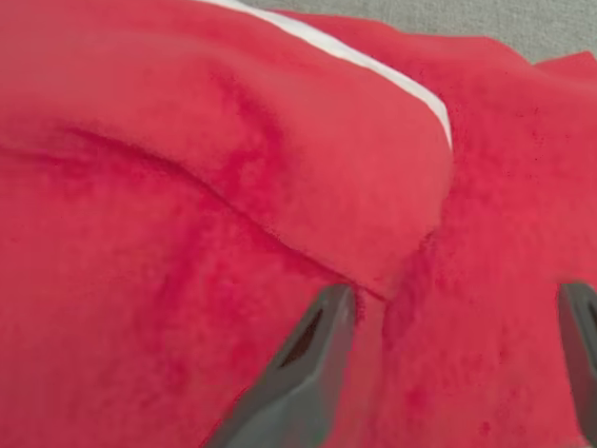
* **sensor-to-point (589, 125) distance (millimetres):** 186
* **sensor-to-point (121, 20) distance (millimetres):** 153
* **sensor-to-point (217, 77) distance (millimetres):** 126
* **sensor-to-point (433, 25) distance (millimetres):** 251
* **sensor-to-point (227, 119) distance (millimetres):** 121
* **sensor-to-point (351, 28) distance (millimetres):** 188
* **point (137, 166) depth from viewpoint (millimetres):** 123
